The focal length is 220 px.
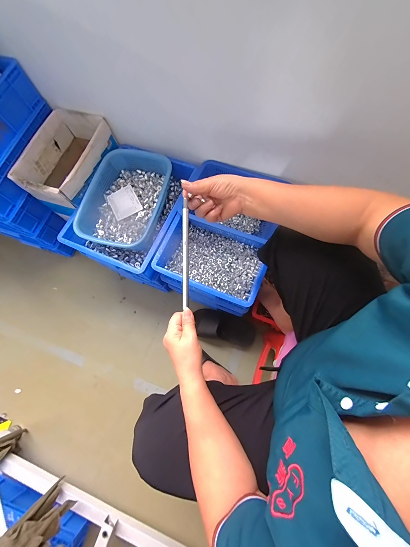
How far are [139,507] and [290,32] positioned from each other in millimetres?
1252

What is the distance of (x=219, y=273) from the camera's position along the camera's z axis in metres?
0.681

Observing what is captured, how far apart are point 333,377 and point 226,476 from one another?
0.214 meters

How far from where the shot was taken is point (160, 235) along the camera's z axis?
0.658 metres

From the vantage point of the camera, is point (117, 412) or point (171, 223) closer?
point (171, 223)

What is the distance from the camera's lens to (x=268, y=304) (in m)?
0.690

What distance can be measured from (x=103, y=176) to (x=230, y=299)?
23.71 inches

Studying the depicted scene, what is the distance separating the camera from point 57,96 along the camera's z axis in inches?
27.85

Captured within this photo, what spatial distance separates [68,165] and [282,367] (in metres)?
1.053

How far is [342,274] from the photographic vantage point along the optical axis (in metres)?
0.423

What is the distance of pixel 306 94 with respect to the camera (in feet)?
1.608

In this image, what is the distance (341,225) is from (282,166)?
1.460ft

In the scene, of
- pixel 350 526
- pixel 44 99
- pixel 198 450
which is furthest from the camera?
pixel 44 99

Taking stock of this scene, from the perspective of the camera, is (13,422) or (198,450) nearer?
(198,450)

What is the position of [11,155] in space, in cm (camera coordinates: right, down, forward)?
(-60.0, -36.3, 66.9)

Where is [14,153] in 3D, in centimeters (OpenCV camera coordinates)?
(-59.5, -37.6, 67.7)

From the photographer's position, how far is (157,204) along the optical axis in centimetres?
70.8

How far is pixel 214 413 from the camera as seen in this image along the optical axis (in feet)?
1.153

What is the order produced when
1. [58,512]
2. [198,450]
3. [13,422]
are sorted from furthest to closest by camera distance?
[13,422] → [58,512] → [198,450]

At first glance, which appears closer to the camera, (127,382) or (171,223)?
(171,223)

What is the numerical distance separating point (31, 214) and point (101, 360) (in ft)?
1.973

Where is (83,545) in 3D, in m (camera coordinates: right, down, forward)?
(-0.383, 0.855, 0.680)

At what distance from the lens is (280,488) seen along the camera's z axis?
22.2 centimetres
